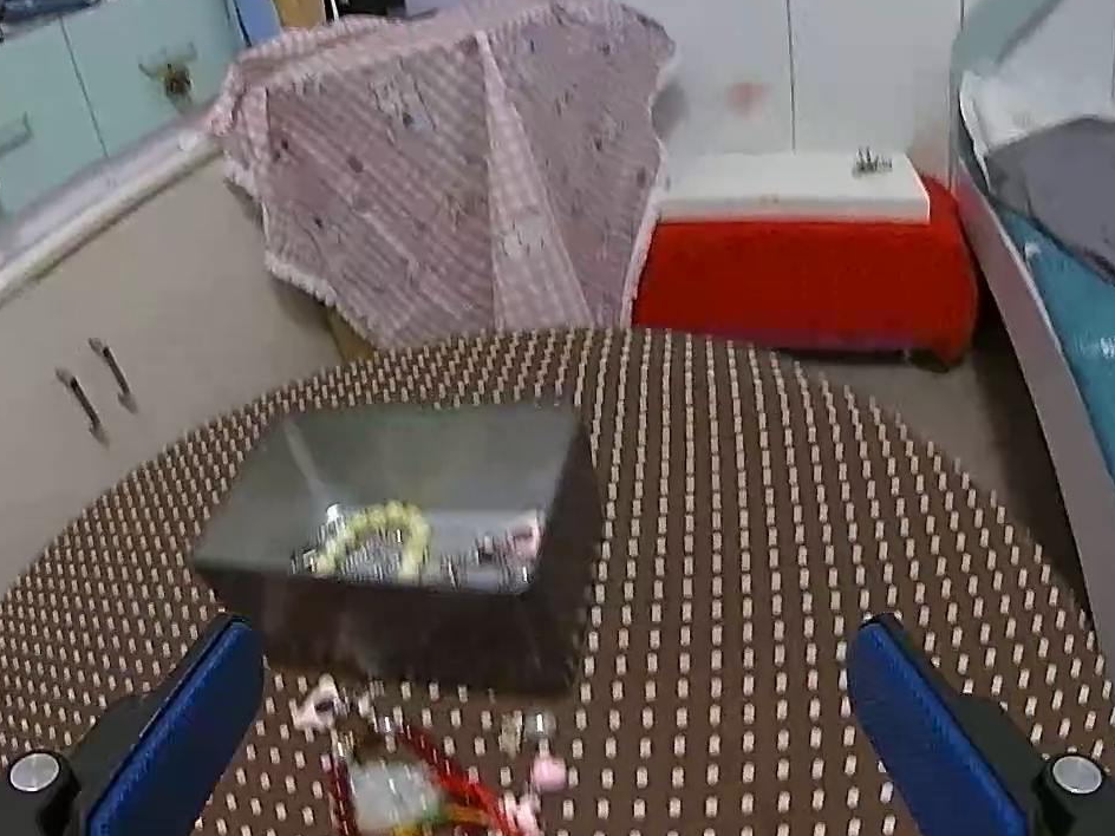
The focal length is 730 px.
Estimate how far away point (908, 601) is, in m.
0.253
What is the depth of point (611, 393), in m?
0.392
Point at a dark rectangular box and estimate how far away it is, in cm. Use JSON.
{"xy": [478, 465], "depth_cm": 31.1}
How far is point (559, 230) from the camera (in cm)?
100.2
